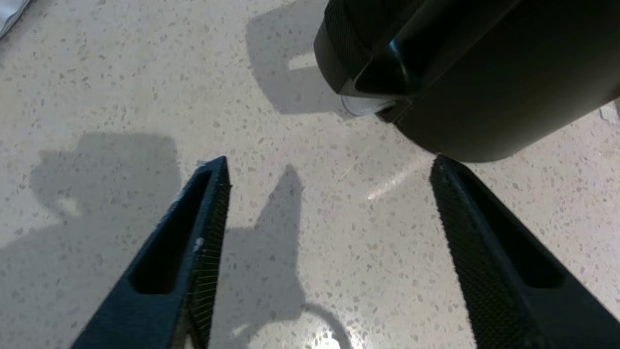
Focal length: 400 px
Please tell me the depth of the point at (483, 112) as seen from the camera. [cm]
21.0 centimetres

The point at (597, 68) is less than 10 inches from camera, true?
yes

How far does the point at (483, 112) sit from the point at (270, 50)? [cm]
13.5 centimetres

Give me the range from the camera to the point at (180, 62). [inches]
9.6 inches

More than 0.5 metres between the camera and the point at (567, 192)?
no

